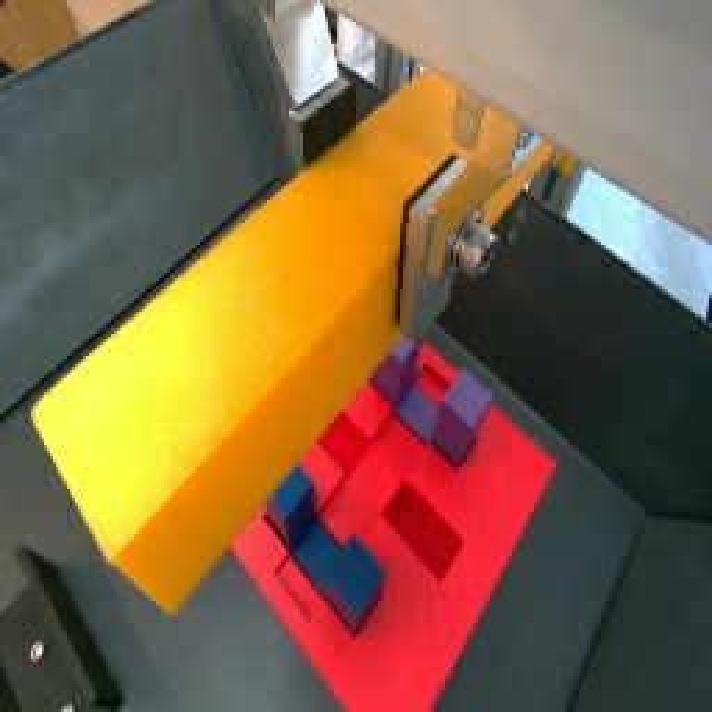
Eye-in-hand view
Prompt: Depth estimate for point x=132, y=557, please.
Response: 9.0 centimeters.

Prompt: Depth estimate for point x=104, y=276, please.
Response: 50.4 centimeters.

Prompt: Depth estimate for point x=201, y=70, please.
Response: 55.2 centimeters.

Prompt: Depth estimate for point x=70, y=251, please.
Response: 48.5 centimeters.

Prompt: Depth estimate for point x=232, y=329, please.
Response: 11.2 centimeters.

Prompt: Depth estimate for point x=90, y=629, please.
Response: 37.4 centimeters.

